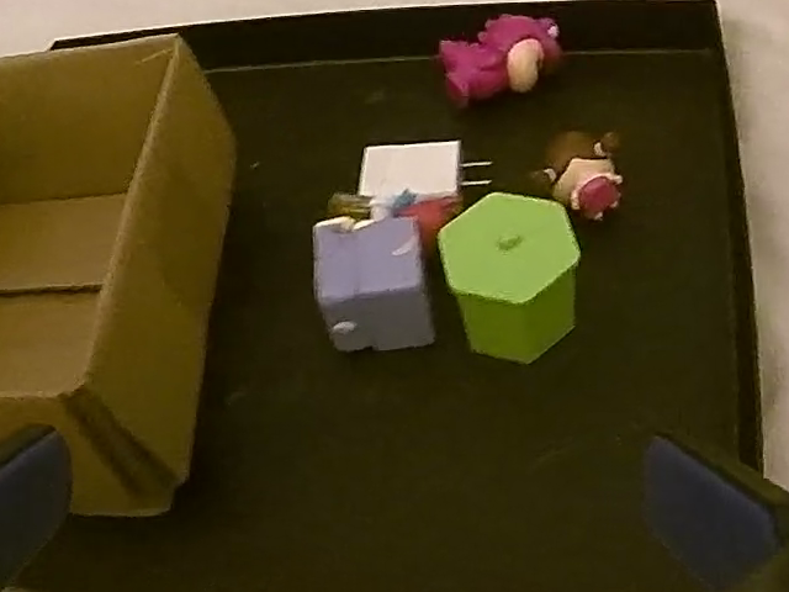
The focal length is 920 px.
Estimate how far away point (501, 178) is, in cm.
44.2
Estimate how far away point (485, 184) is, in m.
0.435
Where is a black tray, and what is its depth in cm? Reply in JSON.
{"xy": [416, 514], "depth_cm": 33.8}
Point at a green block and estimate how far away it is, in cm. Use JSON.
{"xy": [512, 247], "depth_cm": 35.4}
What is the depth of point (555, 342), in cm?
37.3
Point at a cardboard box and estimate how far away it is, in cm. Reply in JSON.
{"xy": [19, 263], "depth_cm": 45.8}
